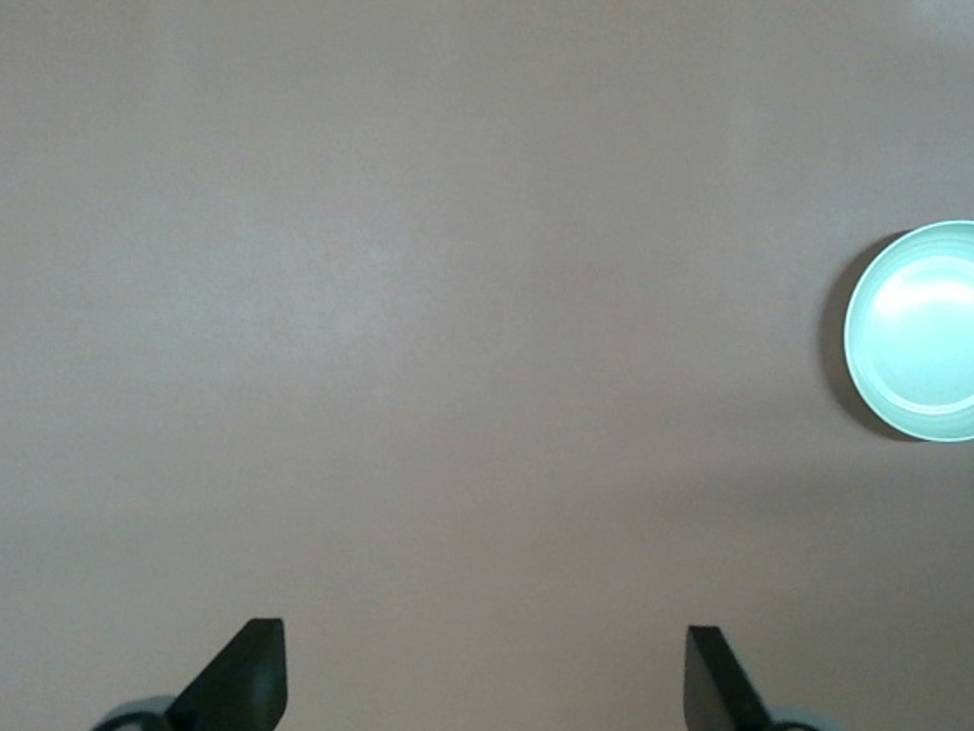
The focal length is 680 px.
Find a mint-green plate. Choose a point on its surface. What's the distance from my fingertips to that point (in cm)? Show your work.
Where the fingertips would meet: pixel (486, 658), depth ≈ 16.4 cm
Mint-green plate: pixel (953, 333), depth ≈ 62.7 cm
Forward = object depth − fingertip depth = 62.7 − 16.4 = 46.3 cm
Right of the fingertips ≈ 40.5 cm
Down from the fingertips ≈ -12.5 cm
Total distance = √(forward² + right² + down²) = √(46.3² + 40.5² + (-12.5)²) = 62.8 cm
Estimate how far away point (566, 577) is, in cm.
65.6
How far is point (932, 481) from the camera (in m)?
0.646
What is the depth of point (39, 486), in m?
0.651
